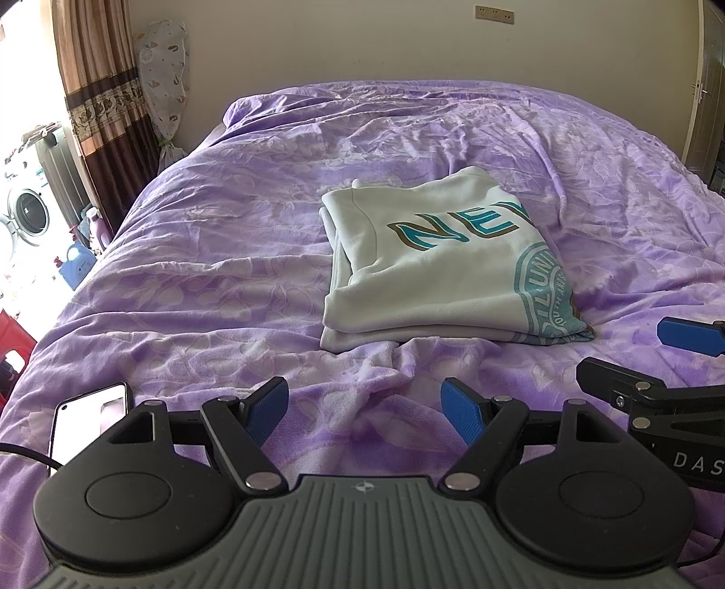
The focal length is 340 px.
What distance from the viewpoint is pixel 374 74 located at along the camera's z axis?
5.430ft

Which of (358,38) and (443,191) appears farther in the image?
(358,38)

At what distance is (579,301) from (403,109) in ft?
2.438

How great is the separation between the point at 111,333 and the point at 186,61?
204.6 centimetres

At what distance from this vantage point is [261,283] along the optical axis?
1.057 ft

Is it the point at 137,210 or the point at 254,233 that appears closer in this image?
the point at 254,233

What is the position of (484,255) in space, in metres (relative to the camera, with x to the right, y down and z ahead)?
(0.119, -0.047, 0.319)

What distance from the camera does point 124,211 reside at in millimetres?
1316

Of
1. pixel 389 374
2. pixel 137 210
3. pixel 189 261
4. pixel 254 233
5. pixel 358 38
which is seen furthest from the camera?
pixel 358 38

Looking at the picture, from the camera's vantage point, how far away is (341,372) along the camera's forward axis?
0.228m

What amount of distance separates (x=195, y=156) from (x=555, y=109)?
3.497 feet

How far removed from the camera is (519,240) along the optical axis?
0.343 m

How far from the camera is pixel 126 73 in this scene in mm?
1153

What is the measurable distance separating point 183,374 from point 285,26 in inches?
80.44

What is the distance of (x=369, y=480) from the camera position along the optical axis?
6.2 cm

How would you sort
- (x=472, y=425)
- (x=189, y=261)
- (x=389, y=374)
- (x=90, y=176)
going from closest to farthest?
1. (x=472, y=425)
2. (x=389, y=374)
3. (x=189, y=261)
4. (x=90, y=176)

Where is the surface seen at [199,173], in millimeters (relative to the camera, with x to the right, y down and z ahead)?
(-291, -230, 517)

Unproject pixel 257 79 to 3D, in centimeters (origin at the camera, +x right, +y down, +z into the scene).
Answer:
(-62.8, -132.0, 161.4)

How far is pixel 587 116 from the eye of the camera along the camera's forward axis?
2.665 ft

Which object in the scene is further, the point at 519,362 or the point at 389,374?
the point at 519,362

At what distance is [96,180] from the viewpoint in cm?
111.6

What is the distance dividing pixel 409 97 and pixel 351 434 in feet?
3.507

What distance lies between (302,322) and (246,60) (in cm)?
199.6
